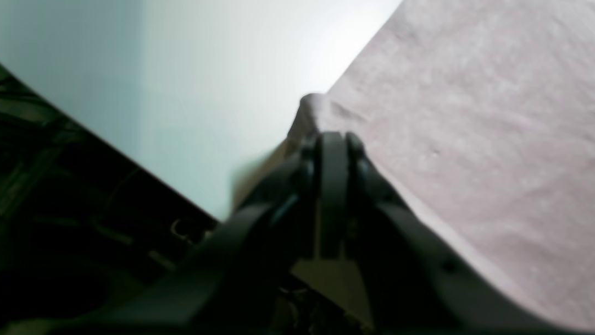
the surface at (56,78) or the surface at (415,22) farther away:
surface at (415,22)
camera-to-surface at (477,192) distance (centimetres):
19
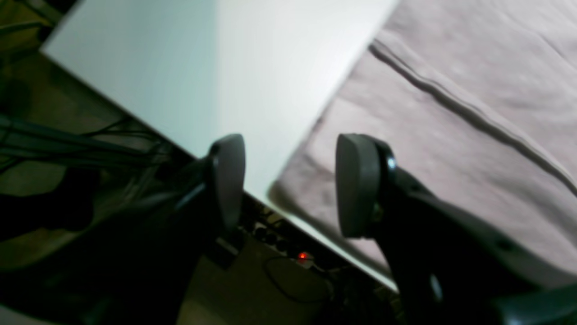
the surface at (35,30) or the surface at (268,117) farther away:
surface at (35,30)
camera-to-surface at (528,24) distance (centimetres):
20
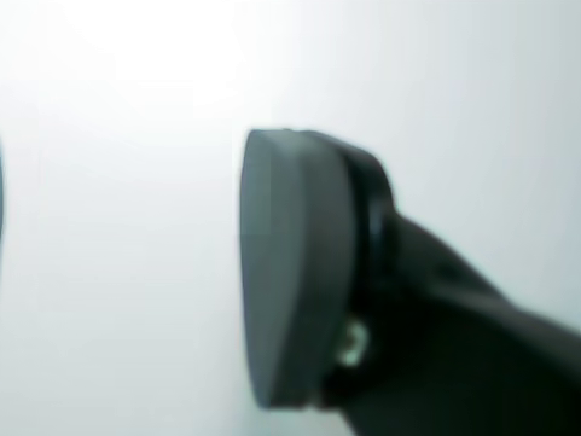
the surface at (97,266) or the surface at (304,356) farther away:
surface at (97,266)
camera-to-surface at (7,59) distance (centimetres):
25
